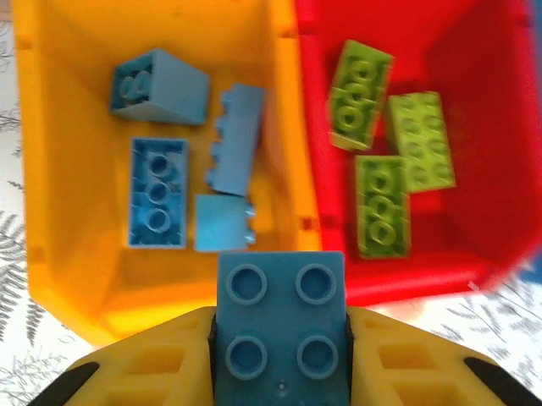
Of the yellow bin seen at <110, 291> and the green lego seen at <415, 120>, nearest the camera position is the yellow bin.
Of the small red plastic bin seen at <466, 50> and the blue brick seen at <281, 306>, nearest the camera position is the blue brick.
The green lego seen at <415, 120> is approximately 3.7cm in width.
From one end to the other, the green lego seen at <415, 120> is roughly 6.4cm.
